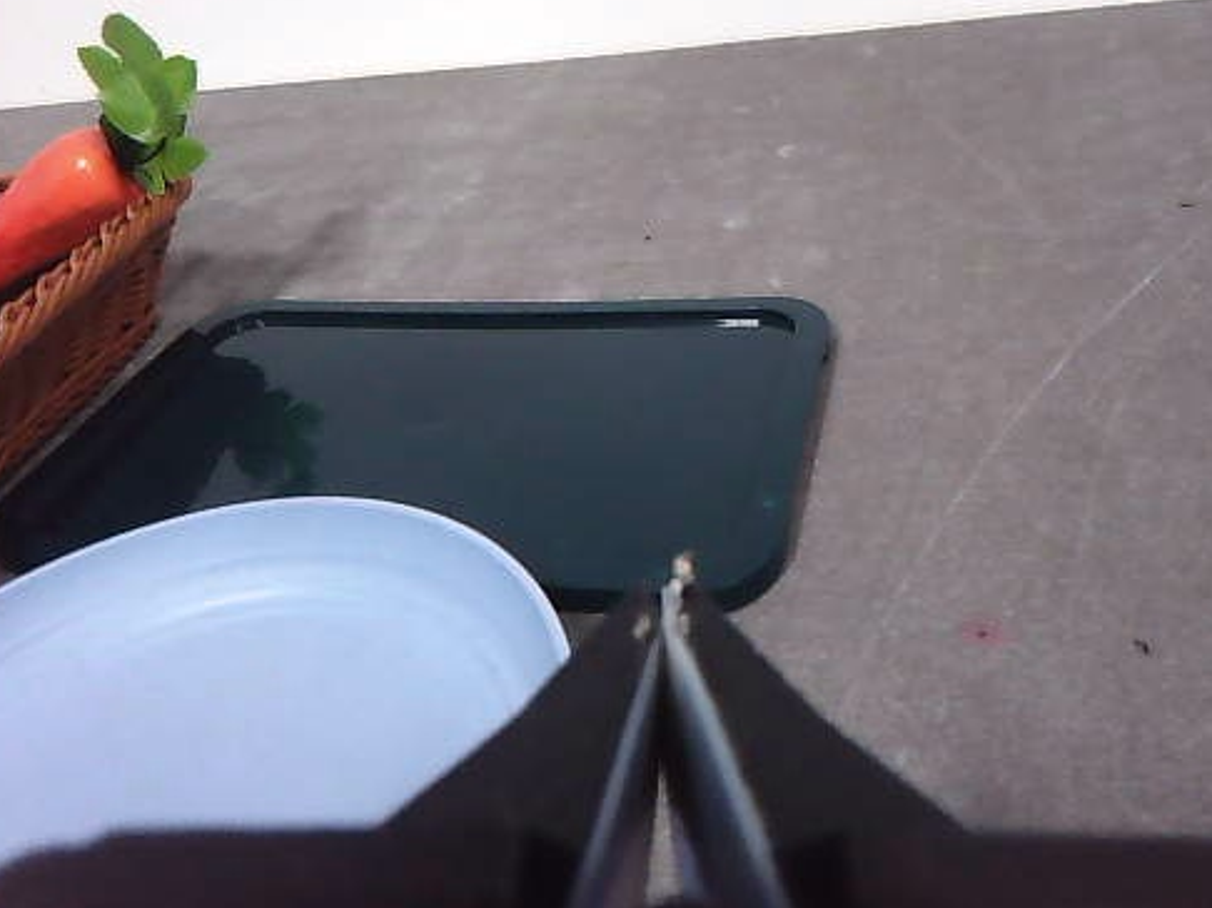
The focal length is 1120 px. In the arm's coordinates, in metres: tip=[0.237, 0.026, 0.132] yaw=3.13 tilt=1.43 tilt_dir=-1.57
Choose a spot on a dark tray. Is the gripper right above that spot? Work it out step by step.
Dark tray: pixel (472, 427)
Going straight down, the gripper lands: below the image
Offset right in the image ≈ -0.076 m
Offset up in the image ≈ 0.238 m
Image right, in the arm's axes = (cos(yaw), sin(yaw)) = (cos(3.13), sin(3.13)) = (-1.000, 0.012)
Image up, in the arm's axes = (-sin(yaw), cos(yaw)) = (-0.012, -1.000)
Move = offset right × image right + offset up × image up = -0.076 × (-1.000, 0.012) + 0.238 × (-0.012, -1.000) = (0.073, -0.239) m
Goal = tip + move = (0.237, 0.026) + (0.073, -0.239) = (0.310, -0.213) m
Length of the move = √(0.073² + (-0.239)²) = 0.250 m
Lined up (within 0.02 m)? 0.250 ≥ 0.02, so no
